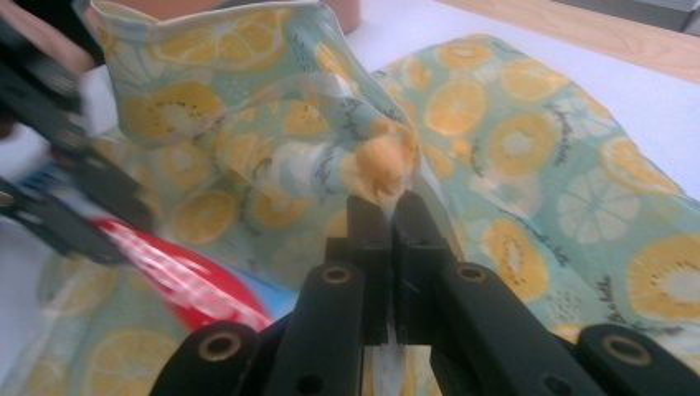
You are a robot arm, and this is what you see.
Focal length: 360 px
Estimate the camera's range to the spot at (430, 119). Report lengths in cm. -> 27.9
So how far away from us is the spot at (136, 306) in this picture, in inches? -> 8.6
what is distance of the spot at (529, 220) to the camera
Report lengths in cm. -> 21.0
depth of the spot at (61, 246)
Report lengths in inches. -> 5.7
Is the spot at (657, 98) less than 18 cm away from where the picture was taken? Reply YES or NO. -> NO.
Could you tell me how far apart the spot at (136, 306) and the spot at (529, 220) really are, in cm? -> 24.3
